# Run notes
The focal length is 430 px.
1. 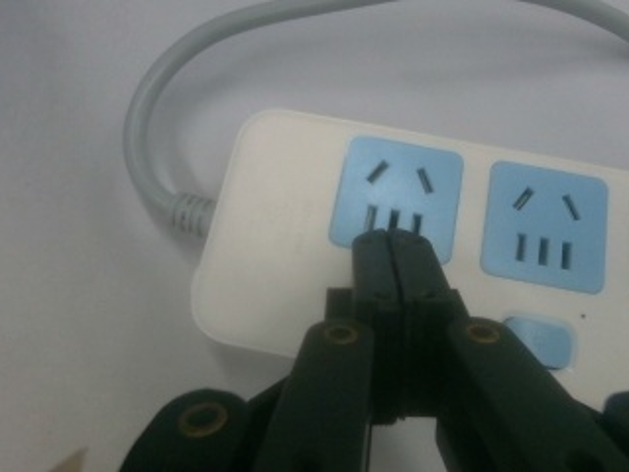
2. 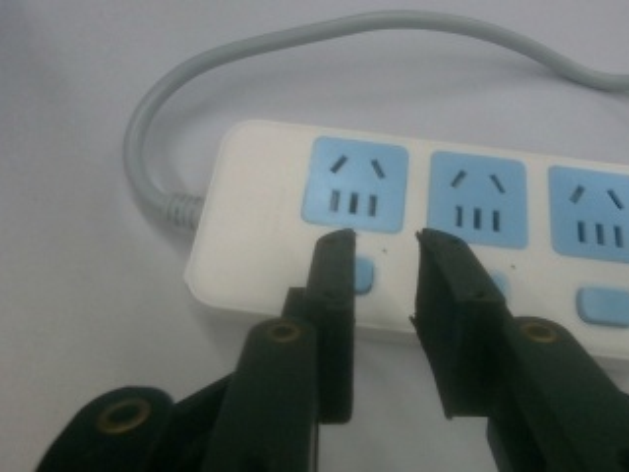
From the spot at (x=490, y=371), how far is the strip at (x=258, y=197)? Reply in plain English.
Close to 3.8 in.
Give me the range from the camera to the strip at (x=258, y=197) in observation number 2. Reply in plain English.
About 5.9 in from the camera.
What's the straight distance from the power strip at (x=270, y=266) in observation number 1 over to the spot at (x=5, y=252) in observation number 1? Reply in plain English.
Around 4.0 in.
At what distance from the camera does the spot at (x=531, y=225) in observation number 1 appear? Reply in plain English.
It's roughly 4.6 in from the lens.
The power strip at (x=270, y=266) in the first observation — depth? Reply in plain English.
The camera is 4.7 in from the power strip at (x=270, y=266) in the first observation.
